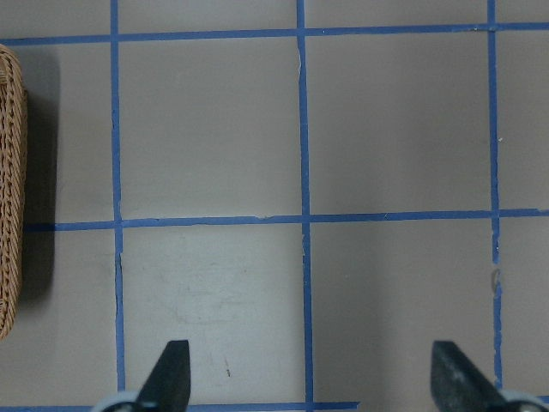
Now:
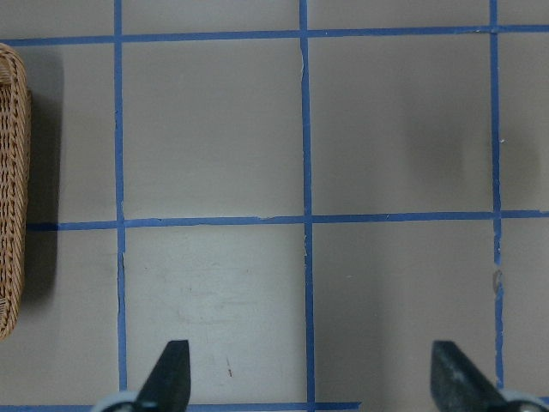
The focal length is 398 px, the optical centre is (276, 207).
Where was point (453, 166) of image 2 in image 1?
[451, 164]
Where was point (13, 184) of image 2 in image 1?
[9, 184]
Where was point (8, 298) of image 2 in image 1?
[5, 299]
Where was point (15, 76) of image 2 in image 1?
[10, 76]
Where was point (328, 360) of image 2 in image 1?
[326, 359]
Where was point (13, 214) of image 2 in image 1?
[9, 214]
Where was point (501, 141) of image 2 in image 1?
[499, 139]
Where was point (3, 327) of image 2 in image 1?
[0, 328]
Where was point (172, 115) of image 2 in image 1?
[169, 115]
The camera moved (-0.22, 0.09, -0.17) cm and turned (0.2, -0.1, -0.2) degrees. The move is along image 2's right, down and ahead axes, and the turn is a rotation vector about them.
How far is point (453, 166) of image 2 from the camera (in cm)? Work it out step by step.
In image 1: (451, 164)
Lens distortion: small
Corrected for the turn = (451, 164) rotated by (-0.2, 0.1, 0.2) degrees = (452, 166)
Shift in x = 452 − 453 = -1 px, too small to triangulate
Depth ≈ 50.5 cm
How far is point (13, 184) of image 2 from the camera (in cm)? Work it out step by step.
In image 1: (9, 184)
Lens distortion: small
Corrected for the turn = (9, 184) rotated by (-0.2, 0.1, 0.2) degrees = (10, 184)
Shift in x = 10 − 13 = -3 px, too small to triangulate
Depth ≈ 44.8 cm
